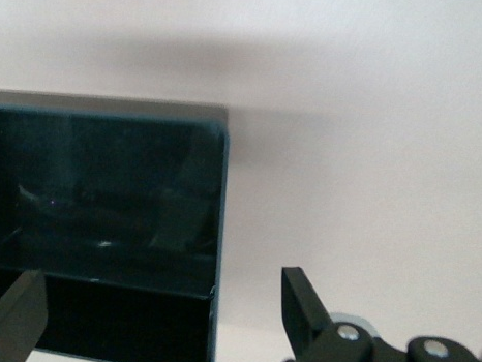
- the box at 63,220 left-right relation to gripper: Left
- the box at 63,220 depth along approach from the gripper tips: 11.7 inches
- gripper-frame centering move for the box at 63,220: Left 5.3 inches and down 3.2 inches
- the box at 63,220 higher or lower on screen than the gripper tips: Higher
